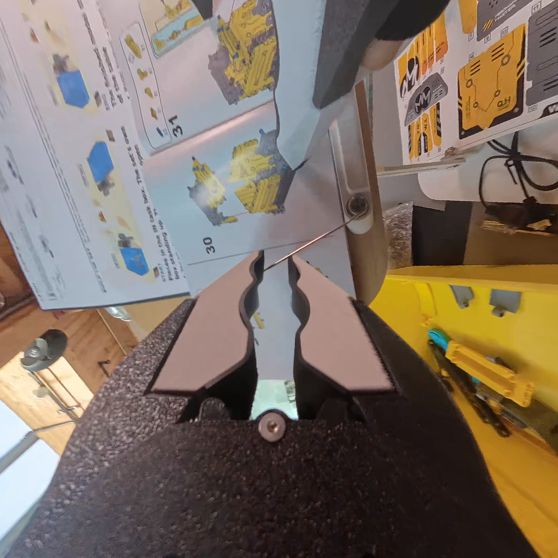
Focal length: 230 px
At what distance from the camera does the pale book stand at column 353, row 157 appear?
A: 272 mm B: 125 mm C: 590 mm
B
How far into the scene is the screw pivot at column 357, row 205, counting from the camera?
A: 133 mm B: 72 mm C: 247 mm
A
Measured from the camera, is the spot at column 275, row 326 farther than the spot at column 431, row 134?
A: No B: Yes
A
